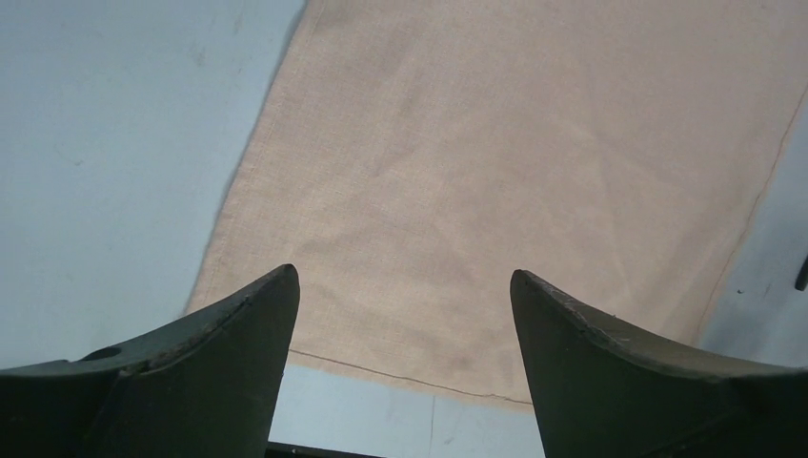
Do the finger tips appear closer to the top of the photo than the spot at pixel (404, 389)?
Yes.
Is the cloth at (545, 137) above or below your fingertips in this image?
Above.
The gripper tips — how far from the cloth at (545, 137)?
0.238 m.
